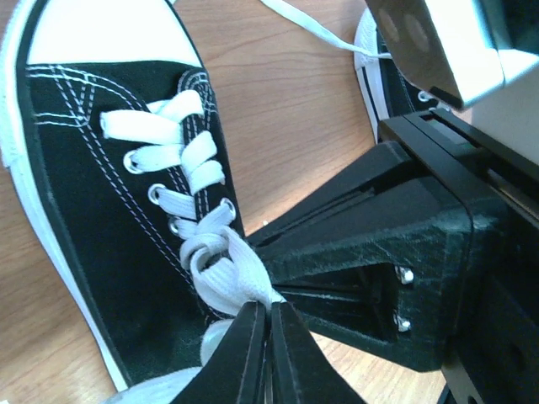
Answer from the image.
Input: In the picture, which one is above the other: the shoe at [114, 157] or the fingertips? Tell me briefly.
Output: In the picture, the shoe at [114, 157] is above the fingertips.
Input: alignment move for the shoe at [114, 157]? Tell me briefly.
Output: That's 6.1 cm left and 3.3 cm up.
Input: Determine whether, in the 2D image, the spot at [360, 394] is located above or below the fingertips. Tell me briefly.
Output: In the 2D image, the spot at [360, 394] is below the fingertips.
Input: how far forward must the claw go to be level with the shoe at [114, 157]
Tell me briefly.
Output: Still 5.4 cm.
